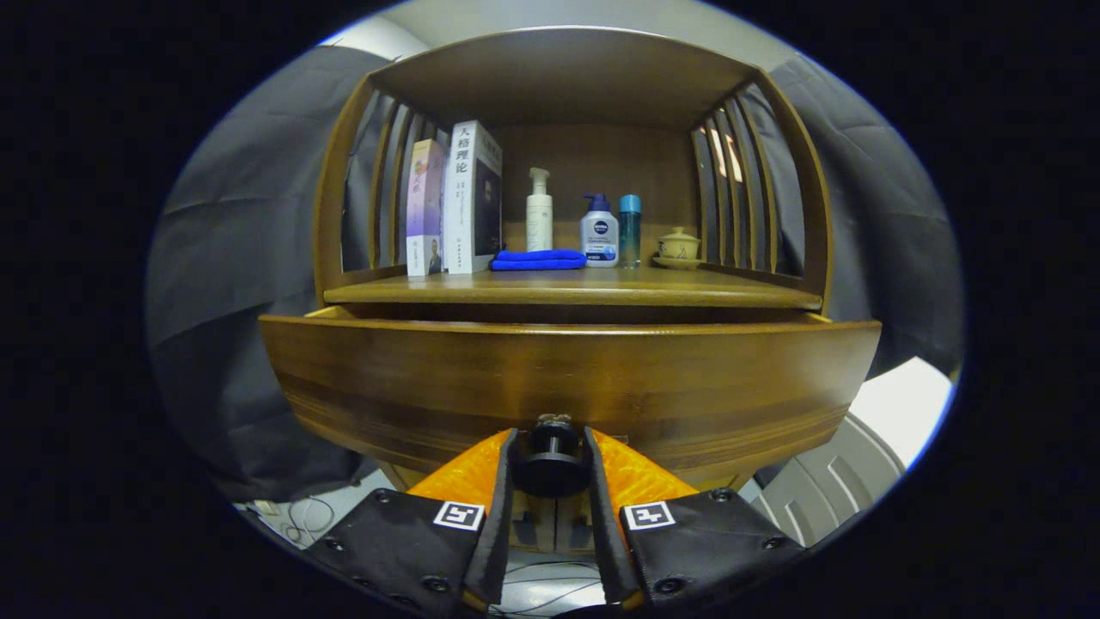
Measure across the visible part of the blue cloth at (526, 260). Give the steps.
True span ≈ 13.2 cm
Edges: (493, 261), (586, 259)
Span in the image = √((586 − 493)² + (261 − 259)²) = 93 px
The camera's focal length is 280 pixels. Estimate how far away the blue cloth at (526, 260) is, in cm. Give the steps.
Depth = focal length × true span ÷ span in the image = 280 × 13.2 ÷ 93 = 39.7 cm
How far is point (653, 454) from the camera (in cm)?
15.3
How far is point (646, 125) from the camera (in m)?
0.447
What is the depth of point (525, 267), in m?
0.383
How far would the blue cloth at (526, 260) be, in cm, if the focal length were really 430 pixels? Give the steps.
Depth = focal length × true span ÷ span in the image = 430 × 13.2 ÷ 93 = 61.0 cm
